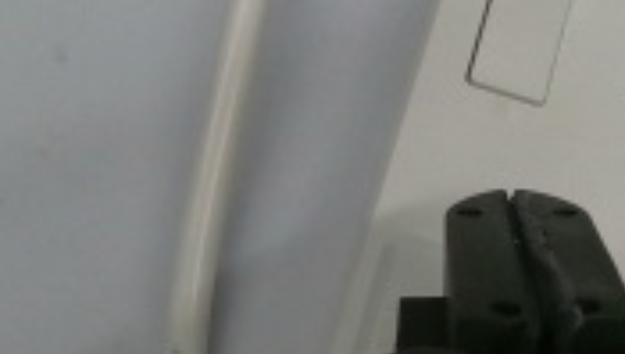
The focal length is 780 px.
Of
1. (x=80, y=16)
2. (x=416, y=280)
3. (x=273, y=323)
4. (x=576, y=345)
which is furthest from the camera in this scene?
(x=80, y=16)

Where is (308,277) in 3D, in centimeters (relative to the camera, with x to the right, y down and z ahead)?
(0.0, 1.8, 14.3)

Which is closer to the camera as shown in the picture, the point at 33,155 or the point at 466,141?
the point at 466,141

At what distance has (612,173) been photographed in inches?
4.84

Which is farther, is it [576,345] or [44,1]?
[44,1]

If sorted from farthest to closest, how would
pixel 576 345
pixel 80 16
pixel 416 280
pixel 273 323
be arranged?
pixel 80 16 > pixel 273 323 > pixel 416 280 > pixel 576 345

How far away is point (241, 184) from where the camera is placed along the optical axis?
0.150 metres

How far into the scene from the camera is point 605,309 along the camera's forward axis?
0.074m

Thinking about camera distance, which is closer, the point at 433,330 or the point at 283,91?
the point at 433,330

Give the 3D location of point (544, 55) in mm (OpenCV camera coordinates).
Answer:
(40, -21, 131)

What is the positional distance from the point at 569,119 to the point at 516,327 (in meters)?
0.061

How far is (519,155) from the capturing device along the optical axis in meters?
0.125

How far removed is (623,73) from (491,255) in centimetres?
6.1

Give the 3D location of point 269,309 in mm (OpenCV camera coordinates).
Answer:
(-7, 24, 141)

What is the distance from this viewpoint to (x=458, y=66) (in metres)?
0.131

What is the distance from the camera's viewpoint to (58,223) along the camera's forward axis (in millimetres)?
148

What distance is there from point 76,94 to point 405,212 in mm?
71

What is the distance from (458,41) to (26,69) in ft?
0.268

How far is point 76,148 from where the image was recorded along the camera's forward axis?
0.503ft

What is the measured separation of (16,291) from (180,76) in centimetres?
4.9

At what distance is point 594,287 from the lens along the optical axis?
7.7cm

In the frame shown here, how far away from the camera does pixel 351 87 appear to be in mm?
158
